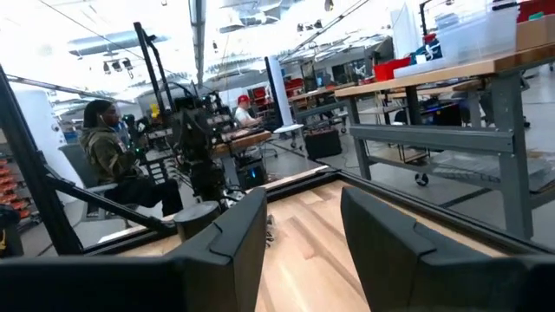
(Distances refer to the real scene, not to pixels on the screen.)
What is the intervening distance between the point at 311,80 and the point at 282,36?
99.1 cm

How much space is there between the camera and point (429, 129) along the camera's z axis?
1.424m

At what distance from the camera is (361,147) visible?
2143mm

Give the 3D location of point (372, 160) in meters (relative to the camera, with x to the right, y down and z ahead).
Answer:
(0.734, 0.057, 2.137)

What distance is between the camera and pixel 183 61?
16.728 ft

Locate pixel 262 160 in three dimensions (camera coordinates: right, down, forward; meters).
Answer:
(-0.140, 0.073, 2.772)

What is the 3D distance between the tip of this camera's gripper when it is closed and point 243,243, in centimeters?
4.9

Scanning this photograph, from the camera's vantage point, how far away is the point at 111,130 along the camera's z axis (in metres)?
2.500

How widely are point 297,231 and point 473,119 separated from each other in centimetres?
316.0

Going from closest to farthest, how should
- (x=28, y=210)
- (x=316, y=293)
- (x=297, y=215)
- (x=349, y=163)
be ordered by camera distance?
(x=316, y=293)
(x=297, y=215)
(x=349, y=163)
(x=28, y=210)

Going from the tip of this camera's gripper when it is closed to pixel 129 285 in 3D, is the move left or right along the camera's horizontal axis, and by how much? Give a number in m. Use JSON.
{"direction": "left", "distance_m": 0.029}

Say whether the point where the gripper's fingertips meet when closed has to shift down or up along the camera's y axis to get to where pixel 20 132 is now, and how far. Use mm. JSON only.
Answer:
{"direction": "up", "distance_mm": 66}

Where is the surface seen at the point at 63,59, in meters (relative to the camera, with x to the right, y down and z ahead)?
(-3.689, -1.629, 4.796)

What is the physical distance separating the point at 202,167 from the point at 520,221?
50.71 inches

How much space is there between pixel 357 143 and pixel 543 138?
198.2 centimetres

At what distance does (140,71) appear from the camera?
16.717 feet

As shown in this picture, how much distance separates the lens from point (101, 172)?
243.4cm

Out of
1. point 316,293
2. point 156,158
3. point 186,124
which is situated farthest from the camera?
point 156,158

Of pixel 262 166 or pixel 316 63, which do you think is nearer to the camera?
pixel 262 166

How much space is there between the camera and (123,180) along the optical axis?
7.955ft

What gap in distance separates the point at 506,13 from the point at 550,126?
270.0 cm

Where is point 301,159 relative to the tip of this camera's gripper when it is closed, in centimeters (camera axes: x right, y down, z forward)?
(36.1, 7.9, 407.7)

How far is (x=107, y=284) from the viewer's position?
1.34 inches

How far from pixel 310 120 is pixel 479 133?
4.099 metres

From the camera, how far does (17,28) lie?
4062mm

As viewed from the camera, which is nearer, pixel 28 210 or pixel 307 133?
pixel 307 133

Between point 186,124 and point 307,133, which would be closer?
point 186,124
